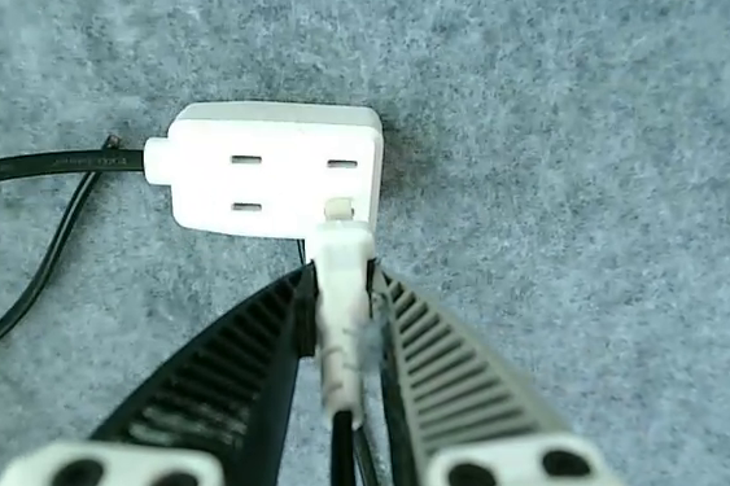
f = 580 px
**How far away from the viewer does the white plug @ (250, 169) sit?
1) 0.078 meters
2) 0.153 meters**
2

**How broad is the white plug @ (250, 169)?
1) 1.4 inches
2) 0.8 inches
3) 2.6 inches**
1

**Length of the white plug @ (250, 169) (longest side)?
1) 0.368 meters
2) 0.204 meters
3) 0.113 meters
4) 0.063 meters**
4

